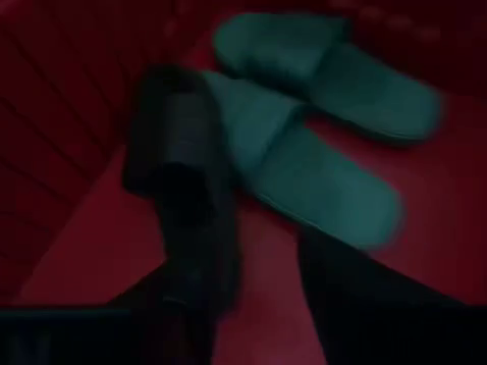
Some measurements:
would 100 millimeters of forward travel leave the gripper short of the bin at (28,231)
Answer:
yes
Robot, how far are your fingertips from the green slide at (287,50)? No need to be exact.
Answer:
279 millimeters
Align with the bin: left or right?
Answer:
left
